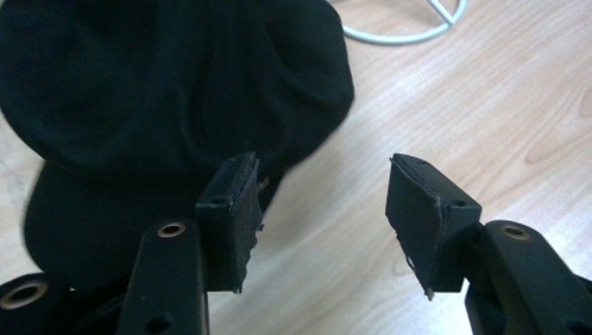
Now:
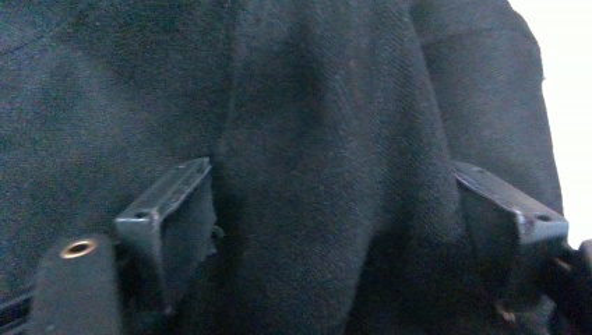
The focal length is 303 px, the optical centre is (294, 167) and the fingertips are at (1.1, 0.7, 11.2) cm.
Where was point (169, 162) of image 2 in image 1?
[123, 64]
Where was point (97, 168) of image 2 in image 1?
[79, 77]
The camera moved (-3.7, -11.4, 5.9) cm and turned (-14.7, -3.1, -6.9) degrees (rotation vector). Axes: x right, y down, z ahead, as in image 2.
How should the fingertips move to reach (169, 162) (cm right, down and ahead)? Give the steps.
In image 1: (123, 64)
Lens distortion: small
Corrected for the turn = (123, 64) rotated by (14.7, 3.1, 6.9) degrees = (142, -51)
Shift in y = -51 - 162 = -213 px
Pixels from centre = -51 - 167 = -218 px
Depth = (focal length * move down - pixels from centre * move ahead) / shift = (303 * (-11.4) - (-218) * 5.9) / (-213) = (-3454.2 - (-1286.2)) / (-213) = -2168 / (-213) = 10.2 cm
Right of the camera = (x - centre x) * depth / focal length = (169 - 294) * 10.2 / 303 = -4.2 cm
Down from the camera = (y - centre y) * depth / focal length = (162 - 167) * 10.2 / 303 = -0.2 cm
From the fingertips = (right, down, depth) - fingertips = (-4.2, -0.2, 10.2) - (1.1, 0.7, 11.2) = (-5.3, -0.9, -1.0) cm
Would closing now pinch that exact spot? no
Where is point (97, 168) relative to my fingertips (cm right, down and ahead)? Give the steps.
In image 1: (79, 77)
Lens distortion: small
Corrected for the turn = (79, 77) rotated by (14.7, 3.1, 6.9) degrees = (95, -39)
Shift in y = -39 - 168 = -207 px
Pixels from centre = -39 - 167 = -206 px
Depth = (focal length * move down - pixels from centre * move ahead) / shift = (303 * (-11.4) - (-206) * 5.9) / (-207) = (-3454.2 - (-1215.4)) / (-207) = -2238.8 / (-207) = 10.8 cm
Right of the camera = (x - centre x) * depth / focal length = (97 - 294) * 10.8 / 303 = -7.0 cm
Down from the camera = (y - centre y) * depth / focal length = (168 - 167) * 10.8 / 303 = 0.0 cm
From the fingertips = (right, down, depth) - fingertips = (-7.0, 0.0, 10.8) - (1.1, 0.7, 11.2) = (-8.1, -0.7, -0.4) cm
Would closing now pinch that exact spot? no
